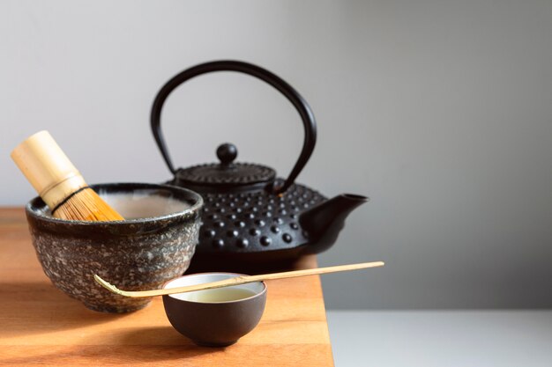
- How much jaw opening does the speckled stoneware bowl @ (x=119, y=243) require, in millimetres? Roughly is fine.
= 105
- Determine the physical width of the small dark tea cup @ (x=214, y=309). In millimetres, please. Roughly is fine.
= 61
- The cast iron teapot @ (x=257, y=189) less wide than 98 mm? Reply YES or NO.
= NO
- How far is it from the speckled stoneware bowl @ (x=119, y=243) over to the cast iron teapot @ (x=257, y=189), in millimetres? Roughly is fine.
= 184
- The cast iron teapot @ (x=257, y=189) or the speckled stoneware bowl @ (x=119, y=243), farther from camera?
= cast iron teapot
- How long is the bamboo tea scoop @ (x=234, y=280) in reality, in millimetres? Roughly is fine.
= 178
